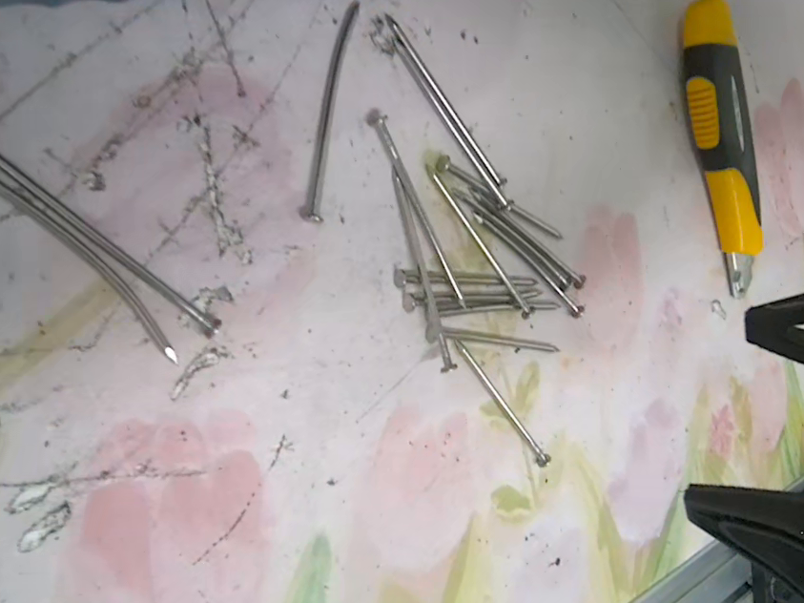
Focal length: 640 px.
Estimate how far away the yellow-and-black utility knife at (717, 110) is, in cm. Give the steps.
True size ≈ 15.6 cm
Edge pixels: (699, 0), (747, 290)
Apparent size = √((747 - 699)² + (290 - 0)²) = 294 px
Distance from the camera = focal length · true size / apparent size = 640 · 15.6 / 294 = 34.0 cm
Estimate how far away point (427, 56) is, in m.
0.247
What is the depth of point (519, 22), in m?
0.274
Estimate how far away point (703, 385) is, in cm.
38.3
